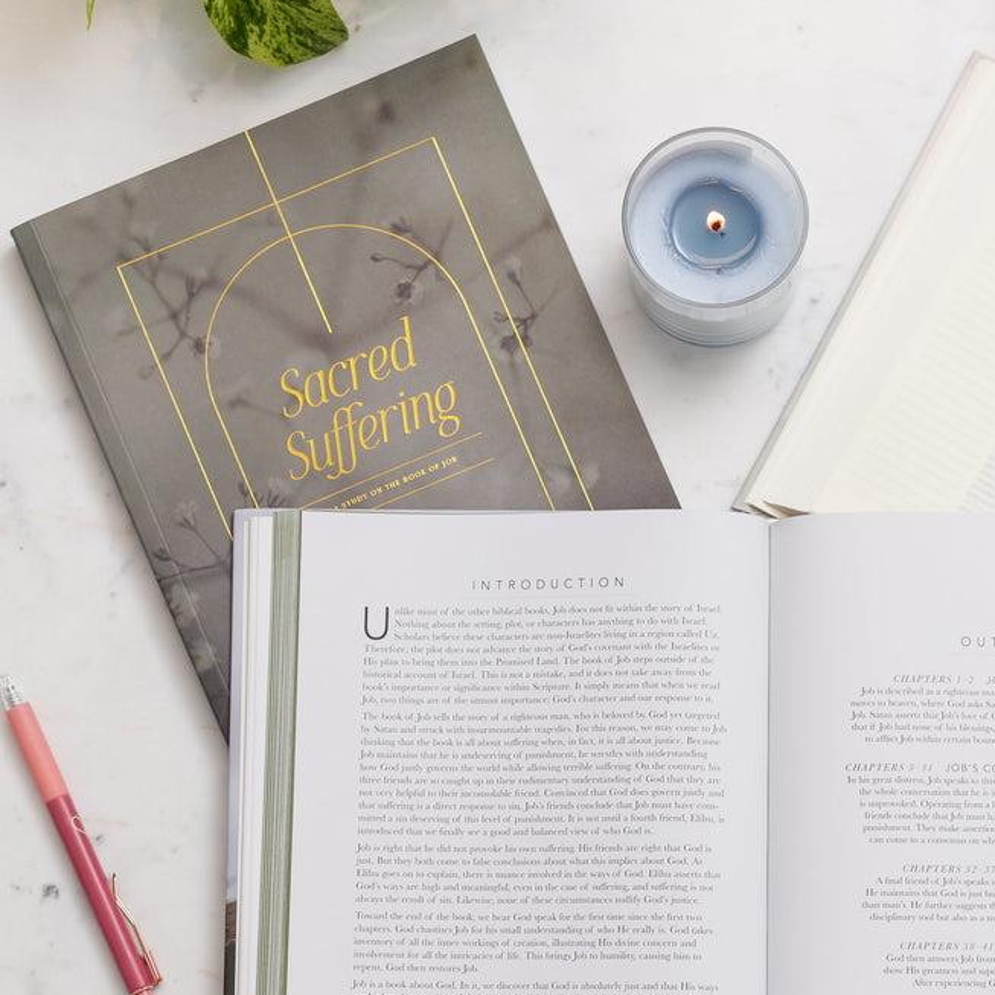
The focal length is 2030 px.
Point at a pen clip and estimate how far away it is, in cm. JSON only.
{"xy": [137, 936], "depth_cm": 73.5}
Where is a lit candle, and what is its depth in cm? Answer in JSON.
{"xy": [713, 235], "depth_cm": 74.0}
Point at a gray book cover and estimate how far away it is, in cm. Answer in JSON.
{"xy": [335, 329], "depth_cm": 76.1}
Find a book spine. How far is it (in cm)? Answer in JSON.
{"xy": [116, 456], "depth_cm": 75.4}
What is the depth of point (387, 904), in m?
0.72
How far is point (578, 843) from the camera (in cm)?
71.5
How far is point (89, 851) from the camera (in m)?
0.73
